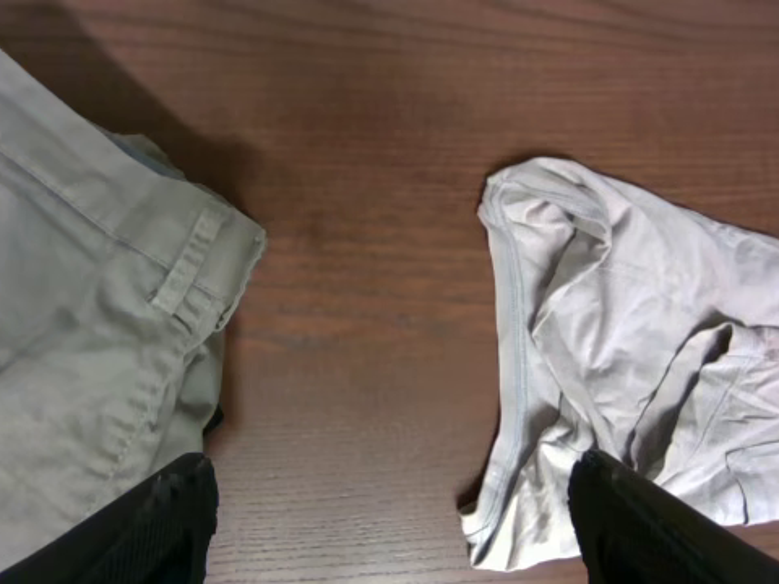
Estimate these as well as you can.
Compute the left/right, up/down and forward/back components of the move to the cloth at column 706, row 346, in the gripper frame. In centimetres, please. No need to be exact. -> 21 cm right / 12 cm down / 24 cm forward
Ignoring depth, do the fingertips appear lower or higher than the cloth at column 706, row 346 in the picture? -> lower
